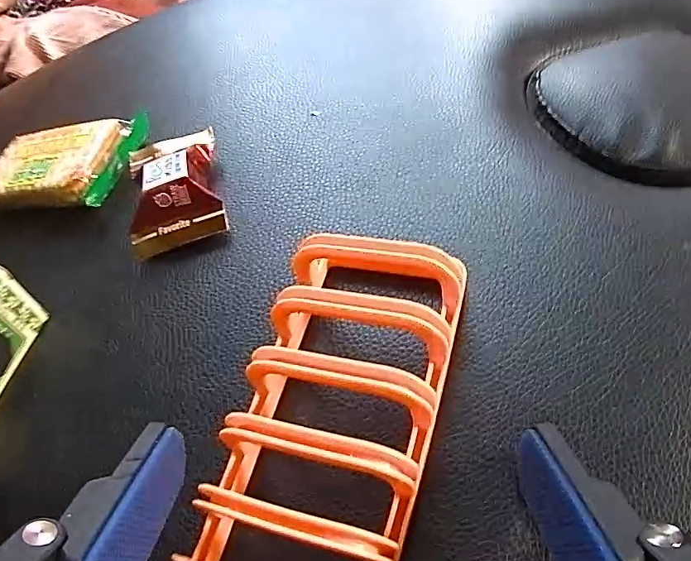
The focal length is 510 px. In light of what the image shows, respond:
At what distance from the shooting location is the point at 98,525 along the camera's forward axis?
0.240 feet

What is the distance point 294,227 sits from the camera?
0.184m

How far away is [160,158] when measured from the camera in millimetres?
194

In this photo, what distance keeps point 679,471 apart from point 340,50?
0.248 m

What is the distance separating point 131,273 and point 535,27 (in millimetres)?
242

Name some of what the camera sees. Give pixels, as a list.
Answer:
- orange plastic rack [343, 430]

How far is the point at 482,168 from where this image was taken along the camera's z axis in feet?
0.612

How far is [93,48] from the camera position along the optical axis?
346 millimetres

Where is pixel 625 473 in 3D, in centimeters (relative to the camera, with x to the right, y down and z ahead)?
(7.4, 5.0, 11.2)

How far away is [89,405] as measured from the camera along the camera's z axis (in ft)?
0.506

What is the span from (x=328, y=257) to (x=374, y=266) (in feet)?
0.049

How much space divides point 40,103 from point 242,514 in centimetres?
34.0

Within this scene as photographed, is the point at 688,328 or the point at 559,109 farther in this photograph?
the point at 559,109

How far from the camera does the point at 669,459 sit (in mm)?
111

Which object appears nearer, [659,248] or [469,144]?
[659,248]

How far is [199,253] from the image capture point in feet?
0.610

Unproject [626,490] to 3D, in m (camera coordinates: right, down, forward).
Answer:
(0.073, 0.054, 0.110)

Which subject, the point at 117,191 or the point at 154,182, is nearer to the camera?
the point at 154,182
